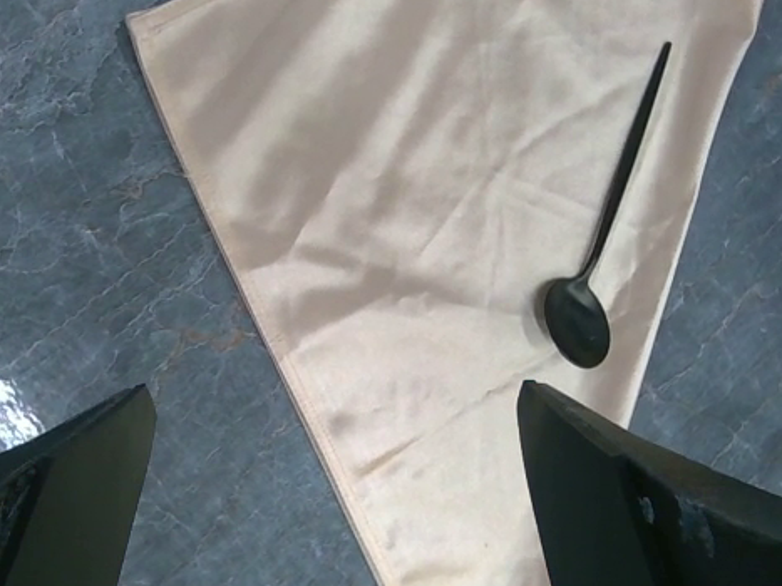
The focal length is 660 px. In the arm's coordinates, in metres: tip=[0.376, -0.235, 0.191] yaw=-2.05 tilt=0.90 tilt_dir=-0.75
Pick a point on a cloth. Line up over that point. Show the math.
Cloth: pixel (396, 102)
Where the gripper would land: (221, 350)
Error right in the image ≈ 0.091 m
Error up in the image ≈ 0.126 m
Image right, in the arm's axes = (cos(yaw), sin(yaw)) = (cos(-2.05), sin(-2.05)) = (-0.461, -0.887)
Image up, in the arm's axes = (-sin(yaw), cos(yaw)) = (0.887, -0.461)
Move = error right * image right + error up * image up = 0.091 * (-0.461, -0.887) + 0.126 * (0.887, -0.461) = (0.070, -0.139) m
New position = tip + move = (0.376, -0.235) + (0.070, -0.139) = (0.446, -0.374) m
Distance to move = sqrt(0.070^2 + (-0.139)^2) = 0.156 m
Lined up to begin with (within 0.02 m)? 0.156 >= 0.02, so no
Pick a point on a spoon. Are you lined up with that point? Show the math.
Spoon: pixel (575, 315)
Where the gripper would land: (221, 350)
Error right in the image ≈ 0.196 m
Error up in the image ≈ 0.015 m
Image right, in the arm's axes = (cos(yaw), sin(yaw)) = (cos(-2.05), sin(-2.05)) = (-0.461, -0.887)
Image up, in the arm's axes = (-sin(yaw), cos(yaw)) = (0.887, -0.461)
Move = error right * image right + error up * image up = 0.196 * (-0.461, -0.887) + 0.015 * (0.887, -0.461) = (-0.077, -0.181) m
New position = tip + move = (0.376, -0.235) + (-0.077, -0.181) = (0.299, -0.416) m
Distance to move = sqrt((-0.077)^2 + (-0.181)^2) = 0.197 m
Lined up (within 0.02 m)? 0.197 >= 0.02, so no
